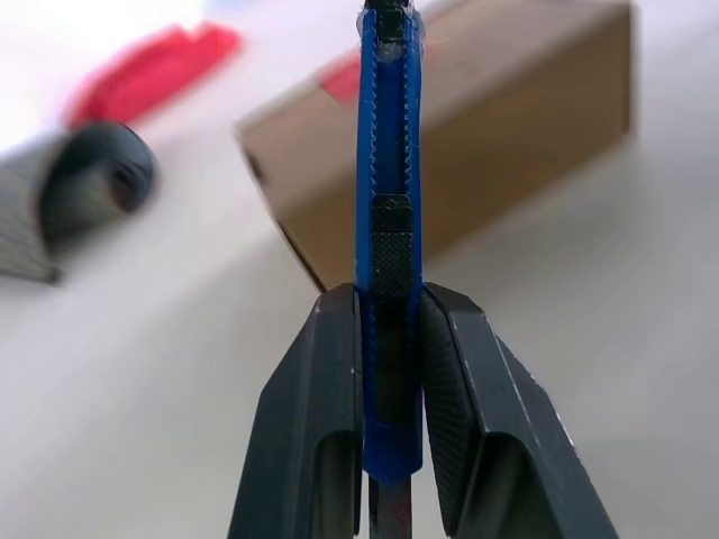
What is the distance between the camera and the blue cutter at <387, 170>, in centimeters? 9.5 centimeters
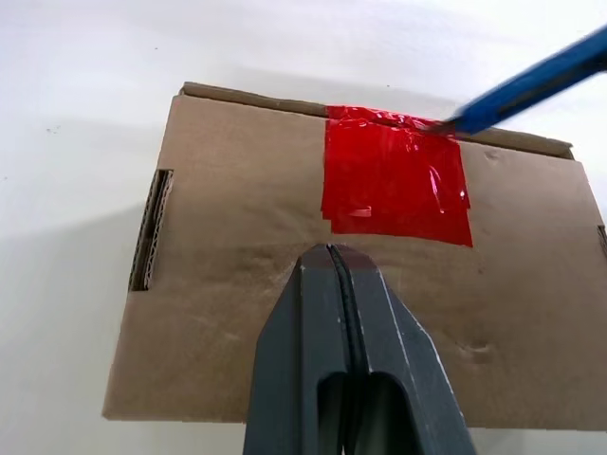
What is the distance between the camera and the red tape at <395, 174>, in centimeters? 12.2 centimeters
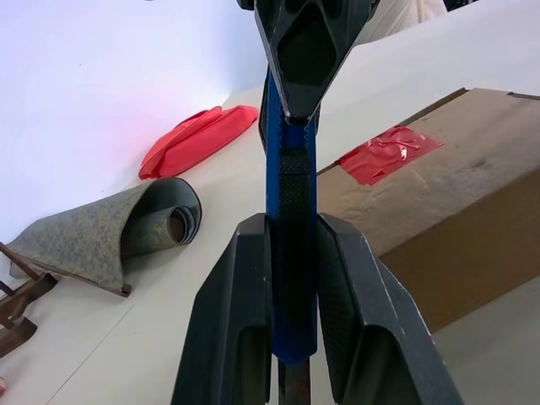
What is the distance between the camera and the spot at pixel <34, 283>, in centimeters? 44.0 centimeters
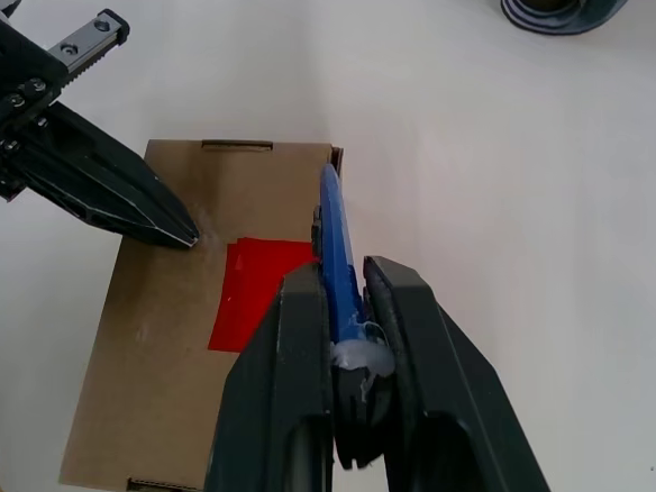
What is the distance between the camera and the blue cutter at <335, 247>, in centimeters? 9.4 centimeters
